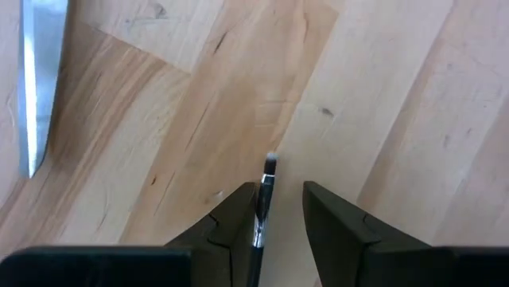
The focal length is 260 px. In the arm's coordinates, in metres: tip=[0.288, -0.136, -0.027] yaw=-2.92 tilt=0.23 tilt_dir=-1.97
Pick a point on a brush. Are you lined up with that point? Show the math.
Brush: at (262, 202)
Where the gripper would land: (280, 191)
Error right in the image ≈ -0.009 m
Error up in the image ≈ 0.000 m
Image right, in the arm's axes = (cos(yaw), sin(yaw)) = (cos(-2.92), sin(-2.92)) = (-0.976, -0.220)
Image up, in the arm's axes = (-sin(yaw), cos(yaw)) = (0.220, -0.976)
Move = error right × image right + error up × image up = -0.009 × (-0.976, -0.220) + 0.000 × (0.220, -0.976) = (0.009, 0.002) m
New position = tip + move = (0.288, -0.136) + (0.009, 0.002) = (0.297, -0.134) m
Length of the move = √(0.009² + 0.002²) = 0.009 m
Lined up (within 0.02 m)? 0.009 < 0.02, so yes
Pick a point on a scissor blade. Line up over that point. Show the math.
Scissor blade: at (40, 76)
Where the gripper would land: (280, 191)
Error right in the image ≈ -0.081 m
Error up in the image ≈ 0.046 m
Image right, in the arm's axes = (cos(yaw), sin(yaw)) = (cos(-2.92), sin(-2.92)) = (-0.976, -0.220)
Image up, in the arm's axes = (-sin(yaw), cos(yaw)) = (0.220, -0.976)
Move = error right × image right + error up × image up = -0.081 × (-0.976, -0.220) + 0.046 × (0.220, -0.976) = (0.089, -0.027) m
New position = tip + move = (0.288, -0.136) + (0.089, -0.027) = (0.377, -0.163) m
Length of the move = √(0.089² + (-0.027)²) = 0.093 m
Lined up already (within 0.02 m)? 0.093 ≥ 0.02, so no
